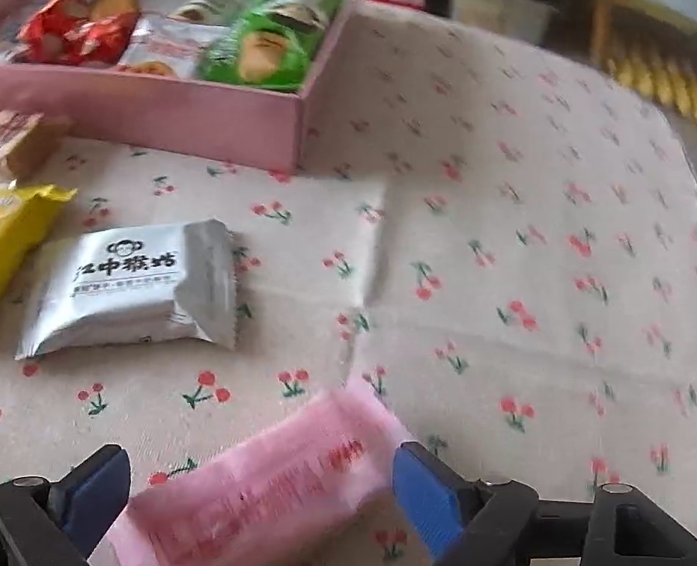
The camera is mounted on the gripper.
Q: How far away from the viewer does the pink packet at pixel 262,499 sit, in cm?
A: 13.0 centimeters
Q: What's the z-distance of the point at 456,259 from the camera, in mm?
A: 244 millimeters
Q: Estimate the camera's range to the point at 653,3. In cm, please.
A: 84.3 centimeters
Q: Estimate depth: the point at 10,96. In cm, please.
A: 25.0 centimeters
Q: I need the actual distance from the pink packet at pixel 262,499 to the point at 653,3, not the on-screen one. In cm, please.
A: 110.2 centimeters
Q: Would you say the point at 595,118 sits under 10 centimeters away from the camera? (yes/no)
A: No
